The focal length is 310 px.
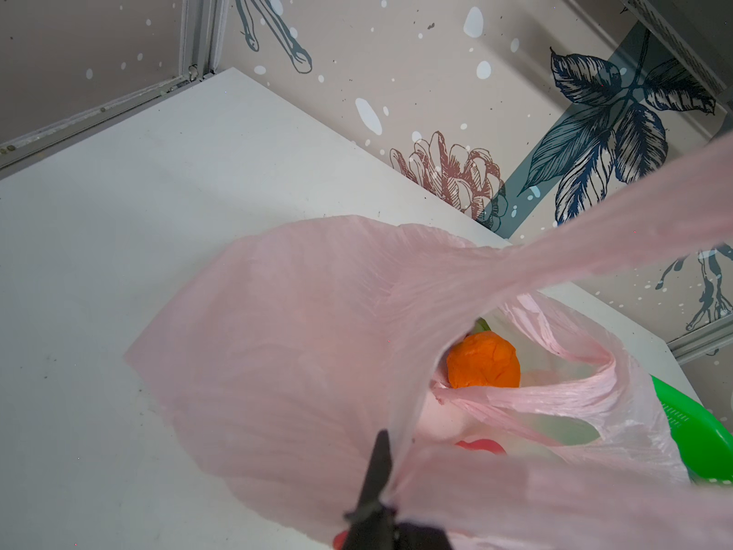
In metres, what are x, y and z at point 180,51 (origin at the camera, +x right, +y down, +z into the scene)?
(-0.283, -0.321, 0.494)

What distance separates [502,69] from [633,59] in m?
0.192

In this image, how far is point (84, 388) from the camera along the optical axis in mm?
210

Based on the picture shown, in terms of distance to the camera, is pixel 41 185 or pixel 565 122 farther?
pixel 565 122

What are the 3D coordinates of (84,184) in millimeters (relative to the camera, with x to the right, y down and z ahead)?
(-245, -75, 290)

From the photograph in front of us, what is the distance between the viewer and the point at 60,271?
0.794ft

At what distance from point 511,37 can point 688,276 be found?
634mm

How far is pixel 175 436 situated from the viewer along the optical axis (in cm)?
21.4

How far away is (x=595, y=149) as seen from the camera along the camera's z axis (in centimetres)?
51.4

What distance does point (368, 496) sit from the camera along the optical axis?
69mm

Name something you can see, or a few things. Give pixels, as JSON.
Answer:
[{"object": "orange ball", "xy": [484, 360]}]

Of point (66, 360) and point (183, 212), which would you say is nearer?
point (66, 360)

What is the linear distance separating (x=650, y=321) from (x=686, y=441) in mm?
451

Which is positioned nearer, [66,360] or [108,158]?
[66,360]

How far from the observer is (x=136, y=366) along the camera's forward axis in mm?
228

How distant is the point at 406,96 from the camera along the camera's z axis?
517mm

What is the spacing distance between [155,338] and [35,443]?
7.4 cm

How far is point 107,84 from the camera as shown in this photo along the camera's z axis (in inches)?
16.02
